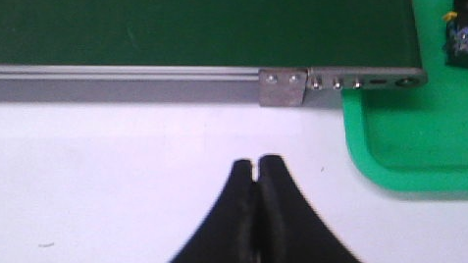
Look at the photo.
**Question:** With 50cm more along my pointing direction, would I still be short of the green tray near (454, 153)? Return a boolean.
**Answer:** false

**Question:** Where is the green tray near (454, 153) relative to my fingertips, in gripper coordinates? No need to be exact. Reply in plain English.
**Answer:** In the gripper's own frame, the offset from the fingertips to the green tray near (454, 153) is 14cm right, 12cm down and 22cm forward.

